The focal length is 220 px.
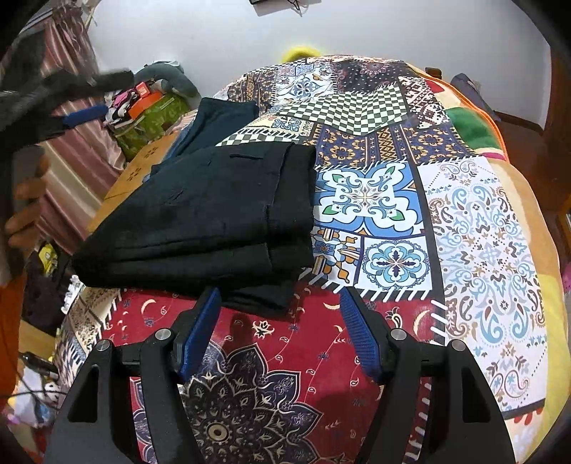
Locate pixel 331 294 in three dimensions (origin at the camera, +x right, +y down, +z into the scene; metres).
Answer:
(0.039, 0.044, 0.158)

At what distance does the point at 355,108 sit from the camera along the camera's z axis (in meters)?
0.41

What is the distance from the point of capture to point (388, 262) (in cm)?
17.2

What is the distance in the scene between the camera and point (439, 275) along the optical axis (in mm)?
137

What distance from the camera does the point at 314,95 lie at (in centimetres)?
52.8

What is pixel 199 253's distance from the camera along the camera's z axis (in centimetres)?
14.2

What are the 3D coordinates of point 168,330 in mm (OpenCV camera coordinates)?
(-44, 37, 74)

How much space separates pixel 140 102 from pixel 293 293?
5.448ft

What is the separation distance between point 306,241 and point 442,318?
0.367 feet

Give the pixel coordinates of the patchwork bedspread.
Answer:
[482, 221]

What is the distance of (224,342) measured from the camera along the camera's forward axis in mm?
122

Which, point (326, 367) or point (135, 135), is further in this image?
point (135, 135)

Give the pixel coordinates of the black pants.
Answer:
[214, 214]

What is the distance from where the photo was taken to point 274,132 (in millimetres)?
355

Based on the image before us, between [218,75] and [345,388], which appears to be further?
[218,75]

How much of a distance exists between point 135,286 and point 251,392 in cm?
12.3

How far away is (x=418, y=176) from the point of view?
0.691 ft

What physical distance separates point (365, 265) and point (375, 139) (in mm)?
267

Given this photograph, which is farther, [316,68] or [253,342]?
[316,68]
